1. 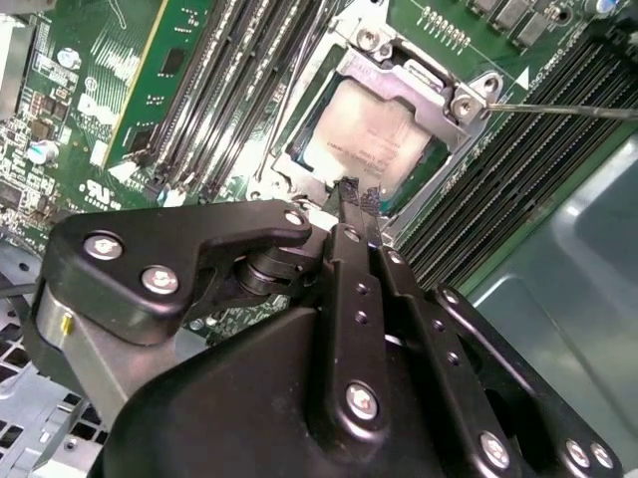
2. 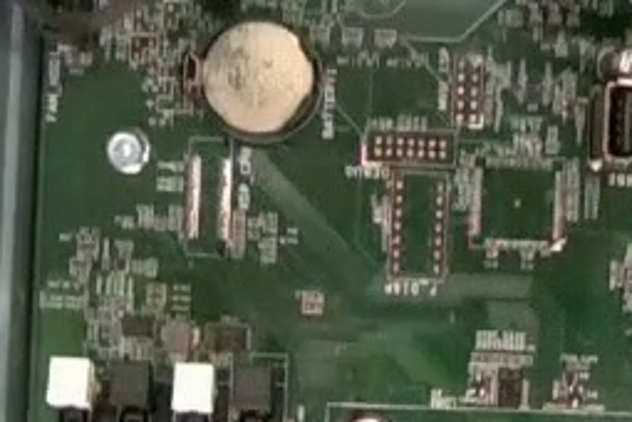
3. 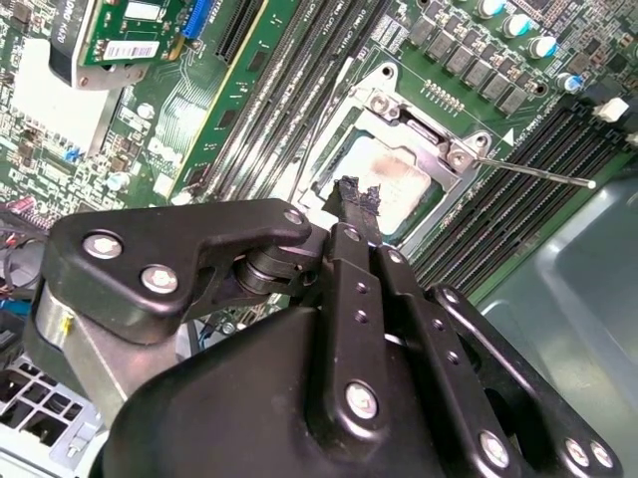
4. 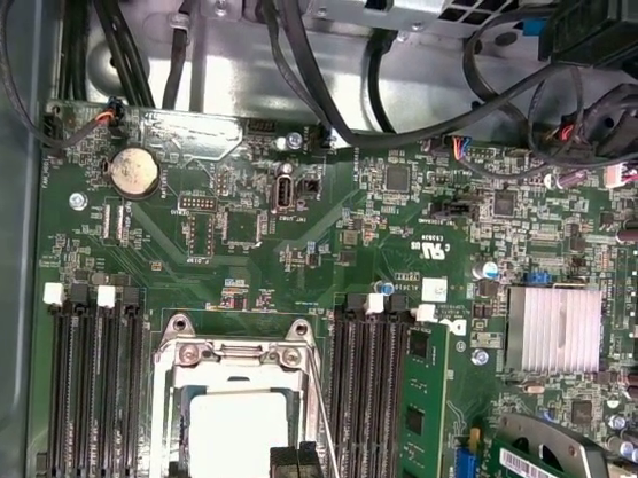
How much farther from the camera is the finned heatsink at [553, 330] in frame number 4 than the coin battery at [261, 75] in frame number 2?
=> 46 mm
